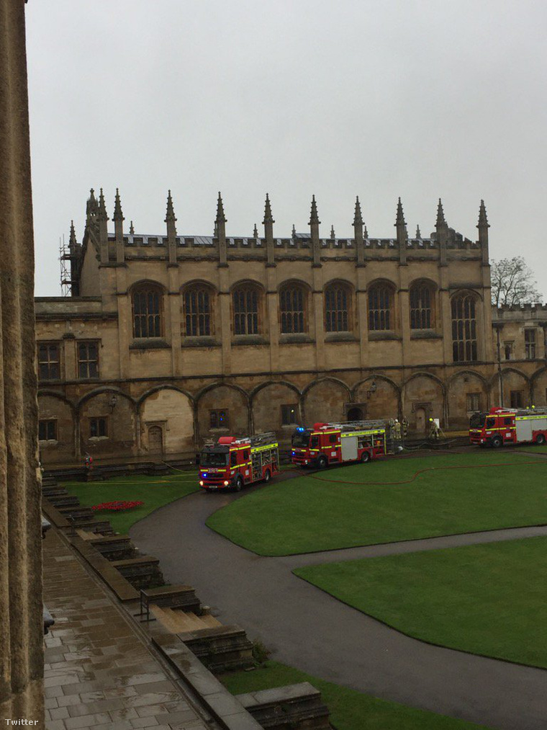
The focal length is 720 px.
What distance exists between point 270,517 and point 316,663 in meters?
14.1

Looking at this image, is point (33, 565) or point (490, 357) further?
point (490, 357)

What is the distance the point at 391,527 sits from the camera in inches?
1034

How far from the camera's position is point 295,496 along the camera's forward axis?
1297 inches

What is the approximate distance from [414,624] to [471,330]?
4003 centimetres

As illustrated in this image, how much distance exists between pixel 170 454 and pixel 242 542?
72.0ft

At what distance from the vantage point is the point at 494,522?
26.4m

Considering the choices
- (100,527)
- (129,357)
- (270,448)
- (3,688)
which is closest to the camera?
(3,688)

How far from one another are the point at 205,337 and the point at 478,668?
3578cm

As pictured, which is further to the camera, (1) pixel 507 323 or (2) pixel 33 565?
(1) pixel 507 323

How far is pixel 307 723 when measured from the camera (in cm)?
1180

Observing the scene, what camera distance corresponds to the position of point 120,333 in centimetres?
4566

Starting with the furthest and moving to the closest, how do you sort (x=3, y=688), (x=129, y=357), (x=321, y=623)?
(x=129, y=357), (x=321, y=623), (x=3, y=688)

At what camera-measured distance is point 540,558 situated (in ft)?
70.1

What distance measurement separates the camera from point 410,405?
5200 cm

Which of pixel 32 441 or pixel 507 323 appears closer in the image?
pixel 32 441

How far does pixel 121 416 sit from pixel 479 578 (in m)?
29.9

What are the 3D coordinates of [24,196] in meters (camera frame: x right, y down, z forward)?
(-1.64, -1.11, 4.75)

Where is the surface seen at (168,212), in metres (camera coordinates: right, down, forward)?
(-6.80, -9.90, 46.66)

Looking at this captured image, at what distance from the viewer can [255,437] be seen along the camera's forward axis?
3850 centimetres

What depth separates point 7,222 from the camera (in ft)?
15.2

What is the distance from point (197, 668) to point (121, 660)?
5.08 ft

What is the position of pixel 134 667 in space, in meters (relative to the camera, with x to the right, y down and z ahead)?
(-2.50, 5.43, 12.91)
